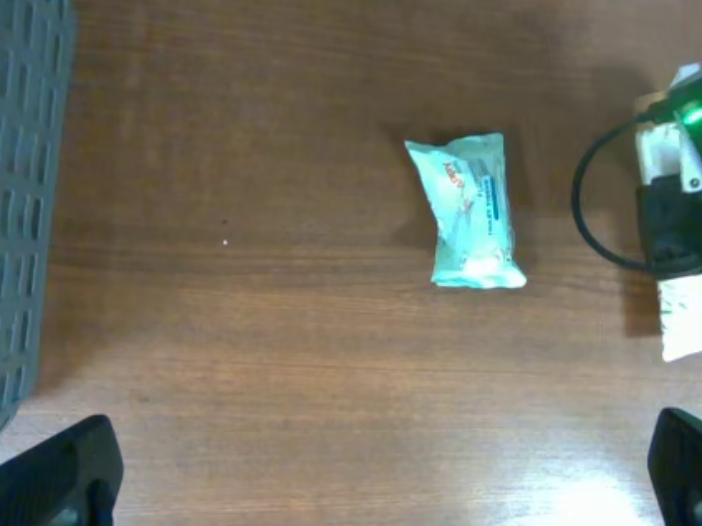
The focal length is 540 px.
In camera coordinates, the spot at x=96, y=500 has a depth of 9.2 cm.
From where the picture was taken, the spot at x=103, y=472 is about 9.5 cm away.
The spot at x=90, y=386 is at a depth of 41.5 cm.
